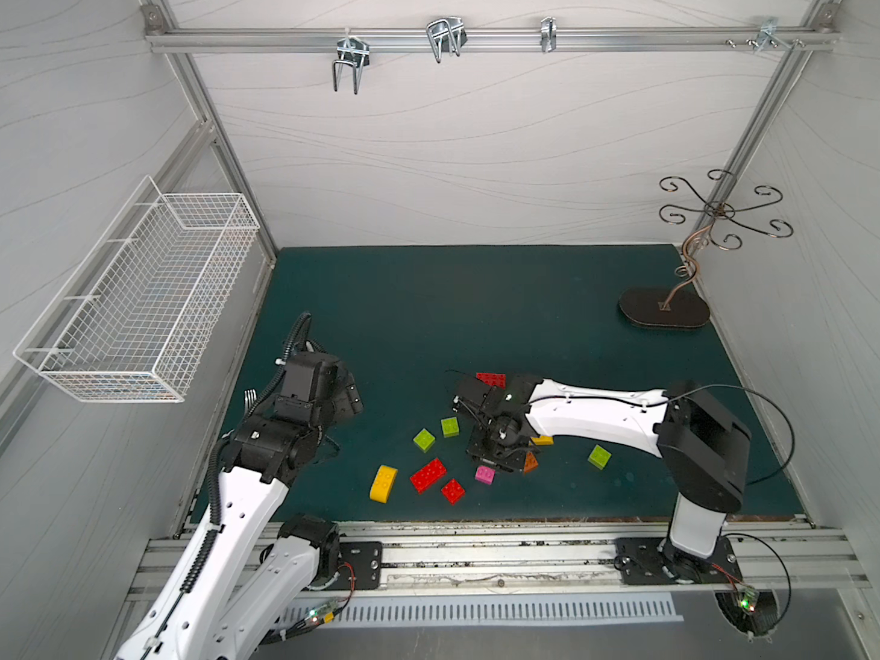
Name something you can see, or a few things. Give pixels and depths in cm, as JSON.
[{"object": "white wire basket", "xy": [137, 315], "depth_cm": 69.9}, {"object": "red long lego brick", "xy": [425, 478], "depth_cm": 82.6}, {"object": "aluminium base rail", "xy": [434, 557], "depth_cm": 76.2}, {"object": "black metal hook stand", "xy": [648, 306], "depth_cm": 110.0}, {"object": "red small lego brick", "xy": [453, 491], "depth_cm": 81.3}, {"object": "yellow lego brick", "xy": [386, 476], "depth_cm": 83.2}]
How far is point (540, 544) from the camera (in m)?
0.784
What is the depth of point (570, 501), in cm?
82.6
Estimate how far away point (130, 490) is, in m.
0.743
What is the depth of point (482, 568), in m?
0.763
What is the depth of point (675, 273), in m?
1.006
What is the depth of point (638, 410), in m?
0.507
